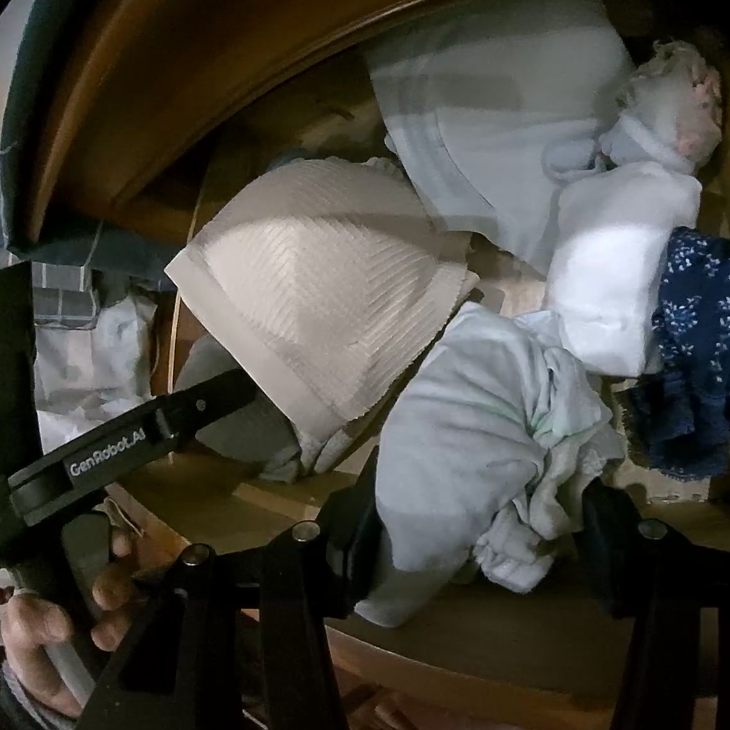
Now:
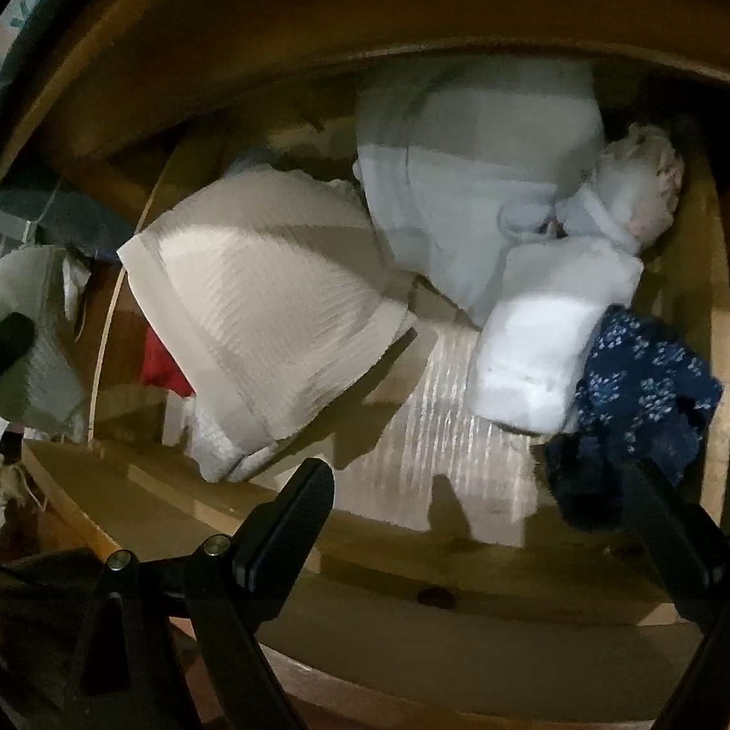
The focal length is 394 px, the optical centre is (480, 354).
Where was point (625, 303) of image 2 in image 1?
[689, 225]
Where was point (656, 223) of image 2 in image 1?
[705, 139]
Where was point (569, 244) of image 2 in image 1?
[618, 172]
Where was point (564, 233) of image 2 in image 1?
[613, 164]
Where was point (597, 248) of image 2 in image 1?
[648, 171]
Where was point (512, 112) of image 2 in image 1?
[531, 55]
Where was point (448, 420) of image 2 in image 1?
hidden
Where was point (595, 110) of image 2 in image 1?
[615, 37]
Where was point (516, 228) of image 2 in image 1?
[562, 168]
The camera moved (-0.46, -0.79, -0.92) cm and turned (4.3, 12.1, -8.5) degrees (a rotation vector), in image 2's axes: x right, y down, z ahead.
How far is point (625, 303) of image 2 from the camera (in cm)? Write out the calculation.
In image 1: (689, 225)
Lens distortion: too large to triangulate
Estimated depth: about 16.7 cm
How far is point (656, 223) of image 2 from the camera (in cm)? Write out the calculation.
In image 1: (705, 139)
Lens distortion: too large to triangulate
Estimated depth: about 16.8 cm
